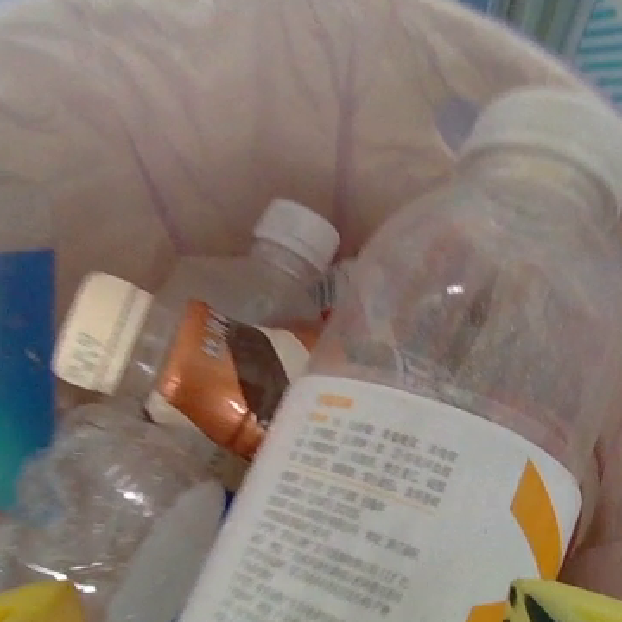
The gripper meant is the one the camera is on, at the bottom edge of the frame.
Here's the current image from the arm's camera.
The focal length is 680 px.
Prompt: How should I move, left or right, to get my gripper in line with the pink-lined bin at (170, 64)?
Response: left

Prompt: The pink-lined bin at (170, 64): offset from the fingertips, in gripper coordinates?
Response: left: 4.0 cm, up: 6.1 cm, forward: 18.5 cm

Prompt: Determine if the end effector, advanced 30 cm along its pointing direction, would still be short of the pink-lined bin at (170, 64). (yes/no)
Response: no

